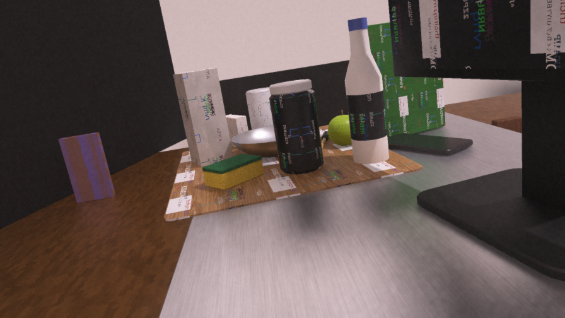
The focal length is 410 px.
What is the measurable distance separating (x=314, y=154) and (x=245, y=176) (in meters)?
0.121

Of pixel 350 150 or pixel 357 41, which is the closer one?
pixel 357 41

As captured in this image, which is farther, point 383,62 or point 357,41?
point 383,62

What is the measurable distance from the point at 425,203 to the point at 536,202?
4.39 inches

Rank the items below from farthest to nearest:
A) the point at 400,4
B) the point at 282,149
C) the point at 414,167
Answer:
the point at 282,149
the point at 414,167
the point at 400,4

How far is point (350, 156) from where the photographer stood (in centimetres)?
74.6

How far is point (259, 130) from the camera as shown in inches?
36.67

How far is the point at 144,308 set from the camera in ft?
6.027

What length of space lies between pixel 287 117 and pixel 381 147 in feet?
0.535

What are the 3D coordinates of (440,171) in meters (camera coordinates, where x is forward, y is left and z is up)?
(0.601, -0.230, -0.019)

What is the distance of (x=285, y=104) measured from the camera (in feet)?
2.141

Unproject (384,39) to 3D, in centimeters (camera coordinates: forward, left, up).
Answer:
(77.5, -19.2, 22.4)

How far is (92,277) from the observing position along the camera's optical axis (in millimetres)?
2202

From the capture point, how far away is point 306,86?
658 millimetres

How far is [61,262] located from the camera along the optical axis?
246.0 cm

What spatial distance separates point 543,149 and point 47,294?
2.336 meters

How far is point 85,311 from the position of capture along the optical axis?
1.891 meters
